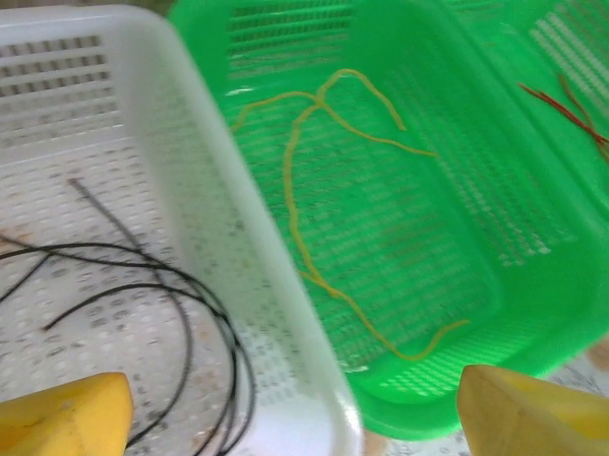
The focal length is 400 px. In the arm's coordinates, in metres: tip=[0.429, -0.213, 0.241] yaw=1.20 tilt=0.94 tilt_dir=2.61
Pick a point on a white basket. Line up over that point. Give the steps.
White basket: pixel (87, 93)
Going straight down, the gripper lands at: (230, 426)
Gap right in the picture ≈ -0.132 m
Gap up in the picture ≈ 0.241 m
Picture right, in the arm's axes = (cos(yaw), sin(yaw)) = (cos(1.20), sin(1.20)) = (0.362, 0.932)
Picture up, in the arm's axes = (-sin(yaw), cos(yaw)) = (-0.932, 0.362)
Move = gap right × picture right + gap up × picture up = -0.132 × (0.362, 0.932) + 0.241 × (-0.932, 0.362) = (-0.272, -0.036) m
Target = tip + move = (0.429, -0.213) + (-0.272, -0.036) = (0.157, -0.249) m
Distance to move = √((-0.272)² + (-0.036)²) = 0.274 m
Lined up already (within 0.02 m)? 0.274 ≥ 0.02, so no
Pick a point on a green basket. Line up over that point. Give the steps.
Green basket: pixel (485, 233)
Going straight down, the gripper lands at: (230, 426)
Gap right in the picture ≈ 0.234 m
Gap up in the picture ≈ 0.169 m
Picture right, in the arm's axes = (cos(yaw), sin(yaw)) = (cos(1.20), sin(1.20)) = (0.362, 0.932)
Picture up, in the arm's axes = (-sin(yaw), cos(yaw)) = (-0.932, 0.362)
Move = gap right × picture right + gap up × picture up = 0.234 × (0.362, 0.932) + 0.169 × (-0.932, 0.362) = (-0.073, 0.279) m
Target = tip + move = (0.429, -0.213) + (-0.073, 0.279) = (0.356, 0.066) m
Distance to move = √((-0.073)² + 0.279²) = 0.288 m
Lined up already (within 0.02 m)? 0.288 ≥ 0.02, so no
